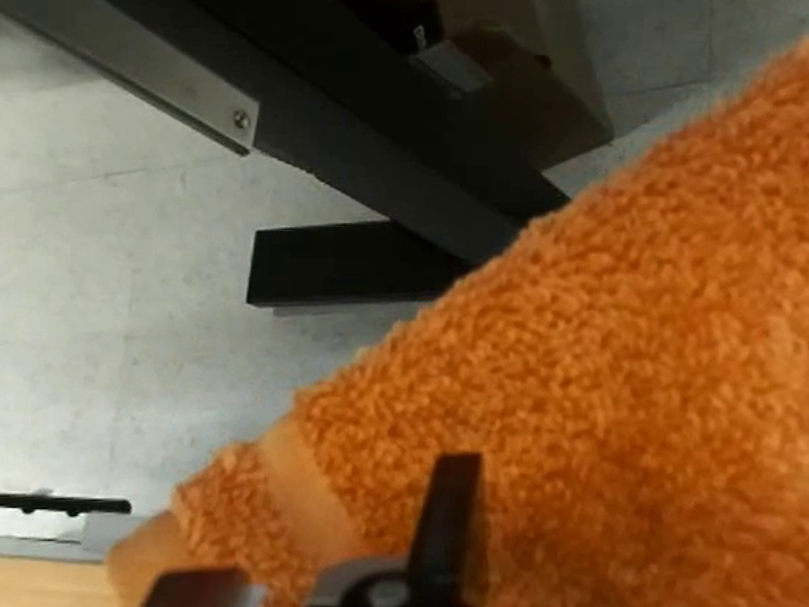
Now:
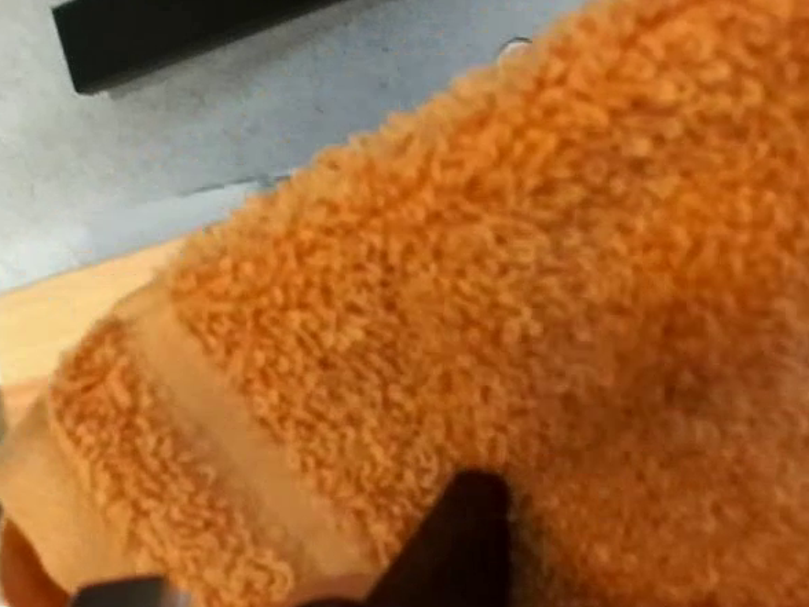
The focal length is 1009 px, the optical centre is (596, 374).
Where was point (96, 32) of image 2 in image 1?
[281, 259]
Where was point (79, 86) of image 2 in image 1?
[251, 296]
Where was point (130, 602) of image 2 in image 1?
on the gripper
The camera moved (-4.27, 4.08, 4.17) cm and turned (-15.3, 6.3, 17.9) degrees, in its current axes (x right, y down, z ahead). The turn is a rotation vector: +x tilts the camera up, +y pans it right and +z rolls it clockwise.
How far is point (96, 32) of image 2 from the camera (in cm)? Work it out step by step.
Match in image 1: (281, 259)
Lens distortion: small
With the camera's turn undone = (281, 259) rotated by (15.3, -6.3, -17.9) degrees = (66, 99)
Disparity in y = 99 - 32 = 67 px
Pixels from centre = 99 - 374 = -275 px
Depth = (focal length * move down - pixels from centre * move ahead) / disparity = (1009 * 4.08 - (-275) * 4.17) / 67 = (4116.72 - (-1146.75)) / 67 = 5263.47 / 67 = 78.6 cm
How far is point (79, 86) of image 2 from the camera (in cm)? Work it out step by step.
Match in image 1: (251, 296)
Lens distortion: small
With the camera's turn undone = (251, 296) rotated by (15.3, -6.3, -17.9) degrees = (52, 149)
Disparity in y = 149 - 86 = 63 px
Pixels from centre = 149 - 374 = -225 px
Depth = (focal length * move down - pixels from centre * move ahead) / disparity = (1009 * 4.08 - (-225) * 4.17) / 63 = (4116.72 - (-938.25)) / 63 = 5054.97 / 63 = 80.2 cm
